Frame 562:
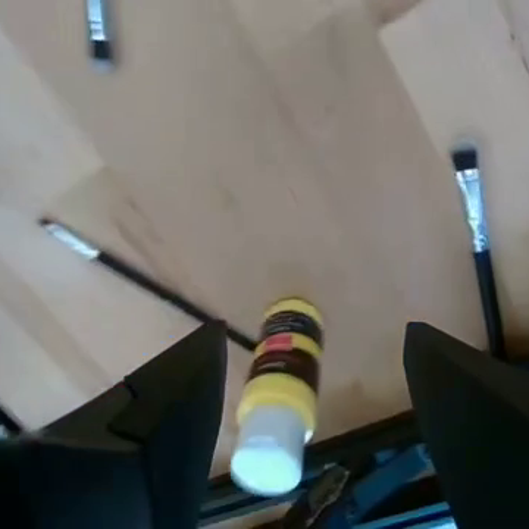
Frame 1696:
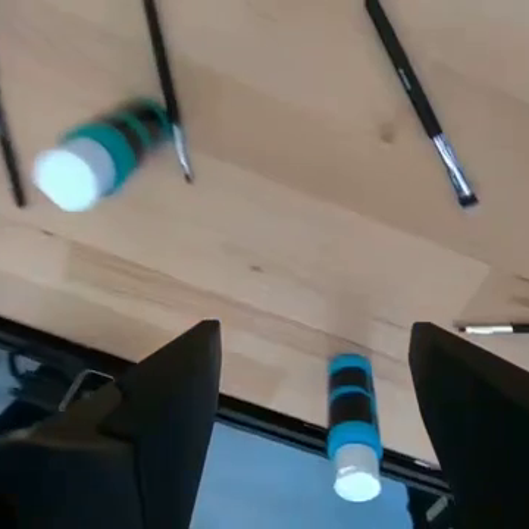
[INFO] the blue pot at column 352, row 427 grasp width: 3.2 cm
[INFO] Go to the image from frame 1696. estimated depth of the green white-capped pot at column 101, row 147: 20.7 cm
